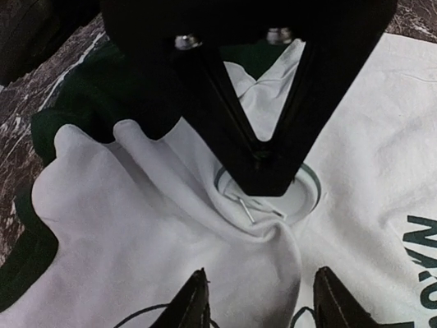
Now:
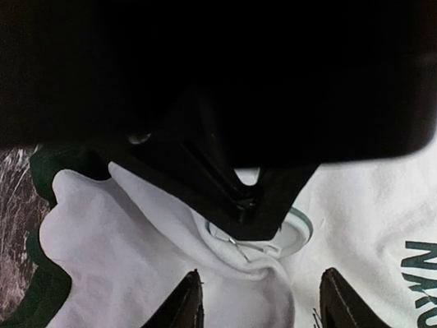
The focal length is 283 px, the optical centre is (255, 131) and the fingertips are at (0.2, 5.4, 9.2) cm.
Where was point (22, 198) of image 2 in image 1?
[15, 163]
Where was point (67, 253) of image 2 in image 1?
[59, 211]
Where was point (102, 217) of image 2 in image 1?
[103, 171]
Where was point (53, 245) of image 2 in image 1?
[46, 201]
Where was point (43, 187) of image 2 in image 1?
[43, 142]
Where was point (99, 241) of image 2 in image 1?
[96, 197]
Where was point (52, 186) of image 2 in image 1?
[53, 139]
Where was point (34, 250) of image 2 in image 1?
[24, 209]
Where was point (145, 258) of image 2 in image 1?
[144, 219]
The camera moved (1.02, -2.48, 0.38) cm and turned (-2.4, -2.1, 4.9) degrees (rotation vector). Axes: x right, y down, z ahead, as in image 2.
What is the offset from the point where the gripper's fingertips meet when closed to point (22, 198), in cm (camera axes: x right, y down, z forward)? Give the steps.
Match in image 1: (15, 163)
Lens distortion: too large to triangulate
Depth by eye ~ 19.8 cm
Right of the camera ~ -22.1 cm
Down from the camera ~ 6.3 cm
From the fingertips = (right, down, depth) - fingertips = (-22.1, 6.3, 19.8) - (0.2, 5.4, 9.2) = (-22.3, 0.9, 10.6) cm
Between the fingers? no
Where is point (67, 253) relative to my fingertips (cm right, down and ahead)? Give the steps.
Match in image 1: (59, 211)
Lens distortion: too large to triangulate
Depth by eye ~ 14.3 cm
Right of the camera ~ -12.2 cm
Down from the camera ~ 7.9 cm
From the fingertips = (right, down, depth) - fingertips = (-12.2, 7.9, 14.3) - (0.2, 5.4, 9.2) = (-12.4, 2.5, 5.1) cm
Between the fingers? no
